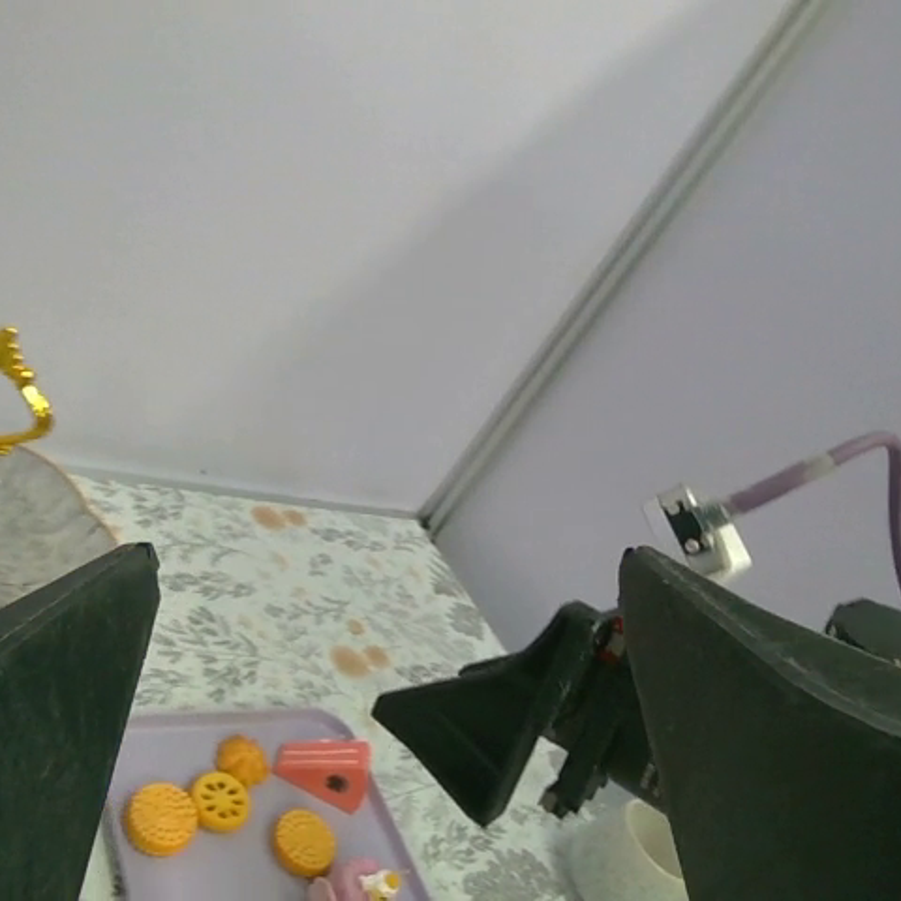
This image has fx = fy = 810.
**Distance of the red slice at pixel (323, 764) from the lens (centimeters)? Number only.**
61.1

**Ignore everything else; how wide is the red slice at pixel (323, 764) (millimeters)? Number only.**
44

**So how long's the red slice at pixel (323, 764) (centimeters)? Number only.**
6.9

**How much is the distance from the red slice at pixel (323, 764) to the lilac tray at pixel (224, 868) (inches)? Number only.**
4.2

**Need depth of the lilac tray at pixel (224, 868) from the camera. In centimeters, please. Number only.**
53.0

